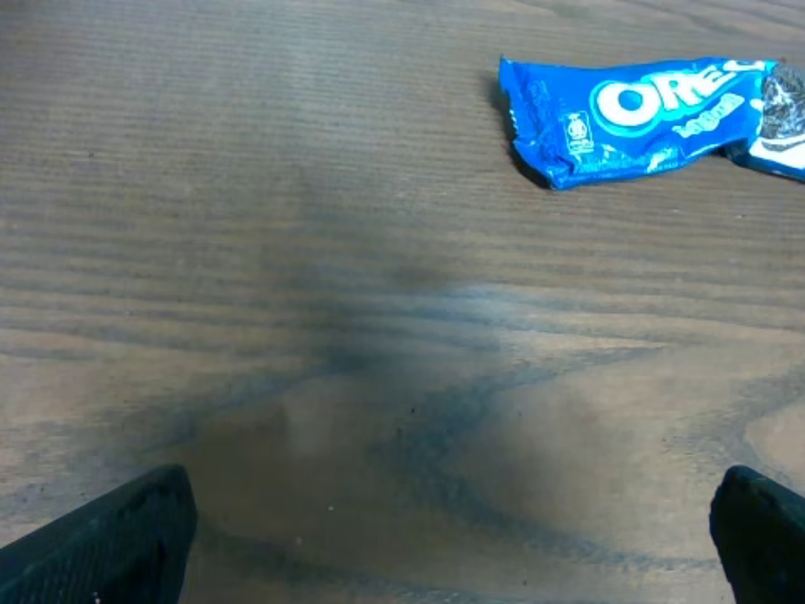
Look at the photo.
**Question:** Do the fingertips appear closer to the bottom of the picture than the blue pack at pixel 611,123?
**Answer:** Yes.

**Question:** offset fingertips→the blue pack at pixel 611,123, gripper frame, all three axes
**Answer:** The hand-frame displacement from the fingertips to the blue pack at pixel 611,123 is 6.5 cm right, 4.1 cm up and 15.5 cm forward.

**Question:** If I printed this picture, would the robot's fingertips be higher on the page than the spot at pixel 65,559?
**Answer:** Yes.

